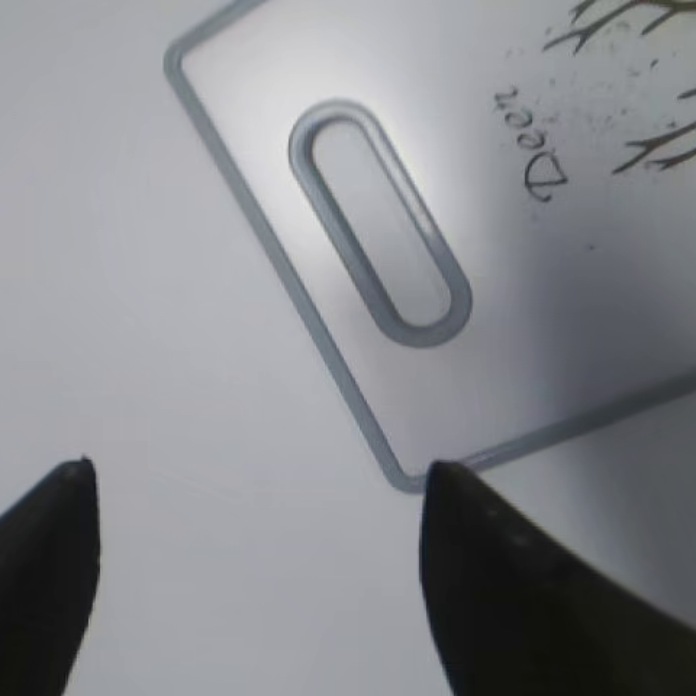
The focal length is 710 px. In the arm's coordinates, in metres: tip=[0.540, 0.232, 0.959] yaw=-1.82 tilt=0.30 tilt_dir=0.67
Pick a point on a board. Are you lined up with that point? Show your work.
Board: at (590, 276)
Going straight down, the gripper lands at: (361, 328)
Offset right in the image ≈ 0.085 m
Offset up in the image ≈ 0.026 m
Image right, in the arm's axes = (cos(yaw), sin(yaw)) = (cos(-1.82), sin(-1.82)) = (-0.247, -0.969)
Image up, in the arm's axes = (-sin(yaw), cos(yaw)) = (0.969, -0.247)
Move = offset right × image right + offset up × image up = 0.085 × (-0.247, -0.969) + 0.026 × (0.969, -0.247) = (0.004, -0.089) m
Target = tip + move = (0.540, 0.232) + (0.004, -0.089) = (0.544, 0.143) m
Distance to move = √(0.004² + (-0.089)²) = 0.089 m
Lined up (within 0.02 m)? 0.089 ≥ 0.02, so no
